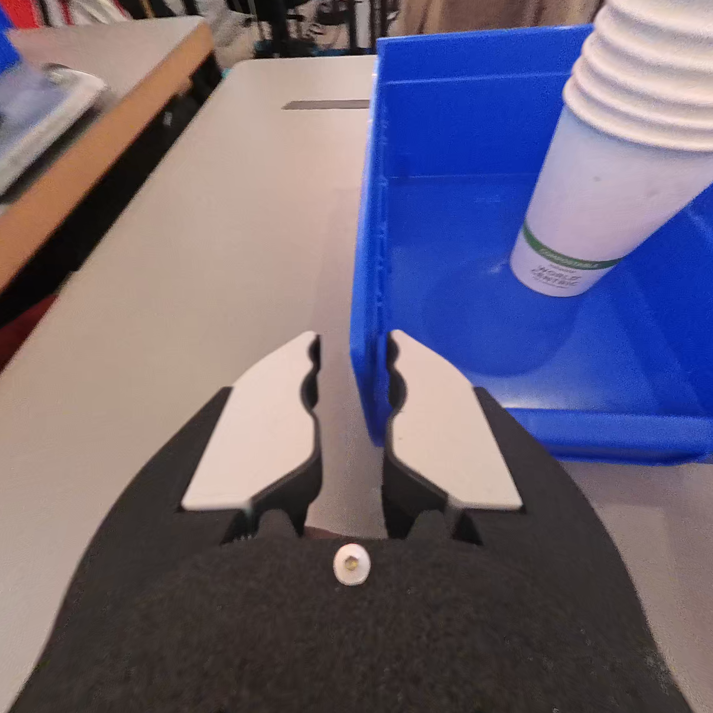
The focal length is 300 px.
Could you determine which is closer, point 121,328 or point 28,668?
point 28,668

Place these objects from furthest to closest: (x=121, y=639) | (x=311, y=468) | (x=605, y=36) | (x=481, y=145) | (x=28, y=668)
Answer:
(x=481, y=145) → (x=28, y=668) → (x=605, y=36) → (x=311, y=468) → (x=121, y=639)

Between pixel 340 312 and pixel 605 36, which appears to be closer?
pixel 605 36

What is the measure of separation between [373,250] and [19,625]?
0.257 m

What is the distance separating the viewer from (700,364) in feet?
0.586

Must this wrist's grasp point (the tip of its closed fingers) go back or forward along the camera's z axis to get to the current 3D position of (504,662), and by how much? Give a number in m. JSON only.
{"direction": "back", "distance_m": 0.104}

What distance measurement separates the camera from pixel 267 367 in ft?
0.335

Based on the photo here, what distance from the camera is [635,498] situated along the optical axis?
0.159 metres

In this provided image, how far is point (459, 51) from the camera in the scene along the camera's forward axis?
23.1cm

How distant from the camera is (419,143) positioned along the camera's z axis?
28.5 cm

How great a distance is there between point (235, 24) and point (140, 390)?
13.741 feet

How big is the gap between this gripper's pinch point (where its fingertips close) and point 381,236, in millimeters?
65

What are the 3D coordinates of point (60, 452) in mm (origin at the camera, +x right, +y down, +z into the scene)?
(-191, 62, 193)

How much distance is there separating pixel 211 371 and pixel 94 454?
0.279 ft

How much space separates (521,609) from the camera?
44mm

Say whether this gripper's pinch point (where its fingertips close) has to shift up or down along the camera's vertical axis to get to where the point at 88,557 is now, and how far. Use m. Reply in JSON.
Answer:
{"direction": "down", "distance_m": 0.045}

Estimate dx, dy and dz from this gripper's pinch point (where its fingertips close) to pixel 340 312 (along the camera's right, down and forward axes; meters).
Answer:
(-0.011, -0.025, 0.090)

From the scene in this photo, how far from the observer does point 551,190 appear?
17.4 centimetres

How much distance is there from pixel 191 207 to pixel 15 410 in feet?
0.749

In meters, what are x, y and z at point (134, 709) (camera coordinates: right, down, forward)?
(-0.027, 0.043, 0.036)

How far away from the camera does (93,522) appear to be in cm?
17.2

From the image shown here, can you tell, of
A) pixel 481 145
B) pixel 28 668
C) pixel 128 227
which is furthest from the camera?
pixel 128 227

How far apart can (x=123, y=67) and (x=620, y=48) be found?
1.812ft

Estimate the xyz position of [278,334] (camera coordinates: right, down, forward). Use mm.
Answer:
(-59, -16, 227)

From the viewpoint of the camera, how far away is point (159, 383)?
8.39 inches

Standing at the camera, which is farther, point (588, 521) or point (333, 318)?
point (333, 318)

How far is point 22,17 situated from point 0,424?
38.16 inches
